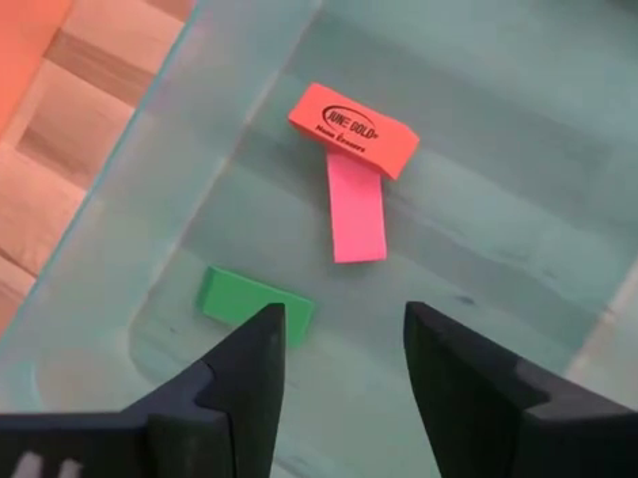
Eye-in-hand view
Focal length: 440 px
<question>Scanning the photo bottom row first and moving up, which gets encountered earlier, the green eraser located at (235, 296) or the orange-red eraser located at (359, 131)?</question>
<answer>the green eraser</answer>
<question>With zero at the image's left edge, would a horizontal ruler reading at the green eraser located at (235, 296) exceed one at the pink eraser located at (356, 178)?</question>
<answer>no</answer>
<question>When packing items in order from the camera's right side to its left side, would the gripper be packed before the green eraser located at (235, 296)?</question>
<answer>yes</answer>
